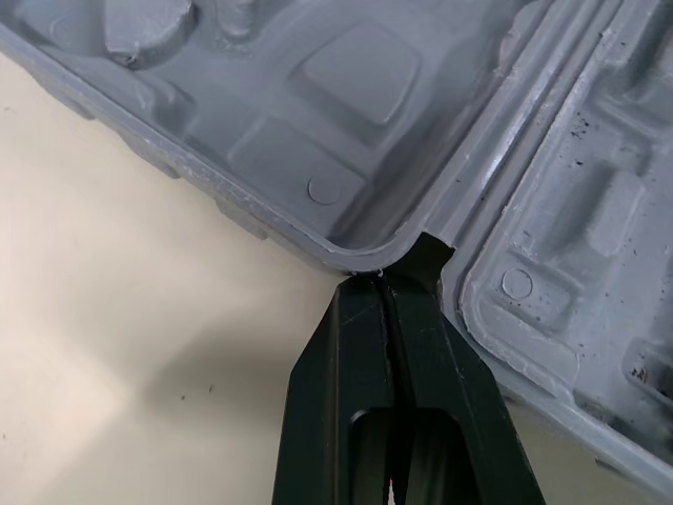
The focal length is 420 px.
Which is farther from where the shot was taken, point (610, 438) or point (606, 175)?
point (606, 175)

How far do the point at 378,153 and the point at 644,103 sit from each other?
76 mm

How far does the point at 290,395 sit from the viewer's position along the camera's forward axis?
0.198ft

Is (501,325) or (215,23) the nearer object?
(501,325)

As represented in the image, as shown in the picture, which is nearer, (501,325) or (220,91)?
(501,325)

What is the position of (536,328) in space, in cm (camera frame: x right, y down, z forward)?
(4.6, 1.8, 9.5)

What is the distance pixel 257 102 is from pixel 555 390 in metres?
0.10

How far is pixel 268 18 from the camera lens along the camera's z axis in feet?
0.39

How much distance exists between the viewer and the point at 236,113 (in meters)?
0.11

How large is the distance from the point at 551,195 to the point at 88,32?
12.2 cm

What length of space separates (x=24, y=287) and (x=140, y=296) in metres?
0.03

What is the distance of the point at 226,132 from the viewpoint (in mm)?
107

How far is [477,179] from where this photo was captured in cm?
9.3

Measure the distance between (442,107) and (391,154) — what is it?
0.069 feet

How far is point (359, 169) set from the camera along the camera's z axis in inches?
4.35

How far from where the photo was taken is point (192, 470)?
3.42 inches

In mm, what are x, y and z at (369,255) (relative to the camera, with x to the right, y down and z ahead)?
(6, 1, 82)

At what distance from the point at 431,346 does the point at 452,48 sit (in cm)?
10.0

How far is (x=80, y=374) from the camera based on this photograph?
91 millimetres

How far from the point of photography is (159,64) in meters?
0.11

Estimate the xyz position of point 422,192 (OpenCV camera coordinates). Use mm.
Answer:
(20, -14, 99)
